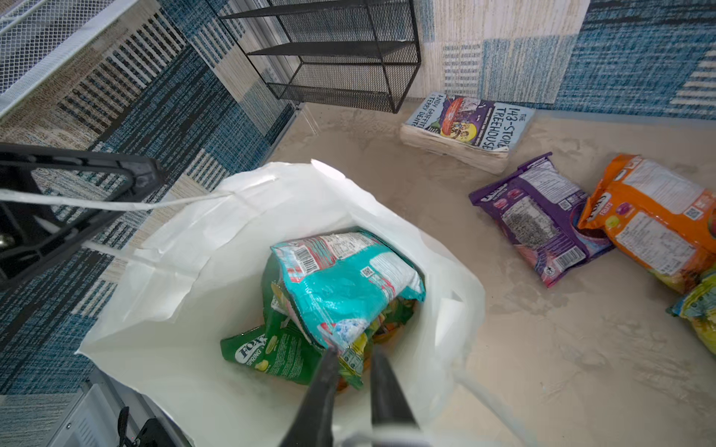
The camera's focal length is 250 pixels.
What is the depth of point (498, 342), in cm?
32.1
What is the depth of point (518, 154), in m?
0.43
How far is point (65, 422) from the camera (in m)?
0.49
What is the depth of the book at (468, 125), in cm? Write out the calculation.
Physical span ≈ 19.5 cm
Edges: (417, 108), (517, 142)
Span in the image = √((517 − 417)² + (142 − 108)²) = 106 px
Depth = focal length × physical span ÷ span in the image = 250 × 19.5 ÷ 106 = 46.0 cm
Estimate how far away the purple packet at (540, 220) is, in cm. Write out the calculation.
Physical span ≈ 11.8 cm
Edges: (509, 240), (585, 193)
Span in the image = √((585 − 509)² + (240 − 193)²) = 89 px
Depth = focal length × physical span ÷ span in the image = 250 × 11.8 ÷ 89 = 33.1 cm
